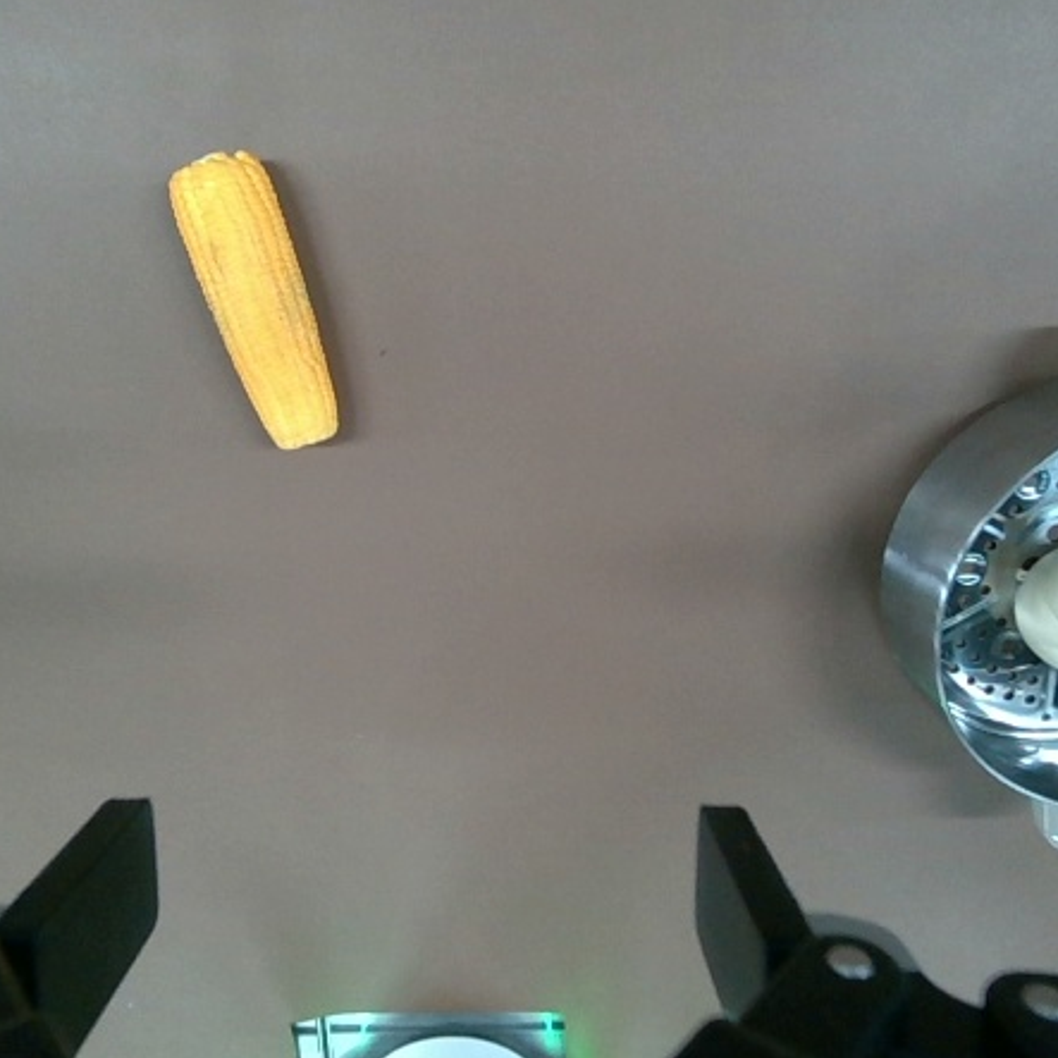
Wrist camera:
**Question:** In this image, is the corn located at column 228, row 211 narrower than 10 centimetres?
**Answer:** Yes.

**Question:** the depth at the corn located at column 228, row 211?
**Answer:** Roughly 45.2 centimetres.

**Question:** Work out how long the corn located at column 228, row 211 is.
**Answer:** Roughly 15.2 centimetres.

